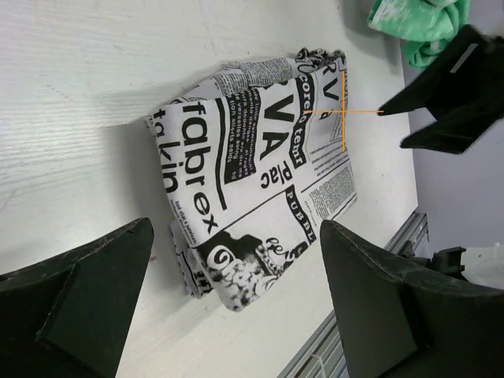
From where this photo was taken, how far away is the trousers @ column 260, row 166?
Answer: ~29.9 centimeters
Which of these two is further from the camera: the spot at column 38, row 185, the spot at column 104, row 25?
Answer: the spot at column 104, row 25
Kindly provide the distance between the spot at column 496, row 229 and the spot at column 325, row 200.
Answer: ~75.7 centimeters
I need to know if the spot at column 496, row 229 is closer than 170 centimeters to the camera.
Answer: yep
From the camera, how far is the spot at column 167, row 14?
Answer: ~27.5 centimeters
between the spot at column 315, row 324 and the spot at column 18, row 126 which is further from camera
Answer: the spot at column 315, row 324
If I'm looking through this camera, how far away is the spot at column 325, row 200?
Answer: ~38.2 centimeters
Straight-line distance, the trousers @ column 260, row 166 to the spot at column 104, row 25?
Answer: ~17.1 centimeters
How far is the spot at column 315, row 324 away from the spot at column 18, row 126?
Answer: ~42.3 centimeters
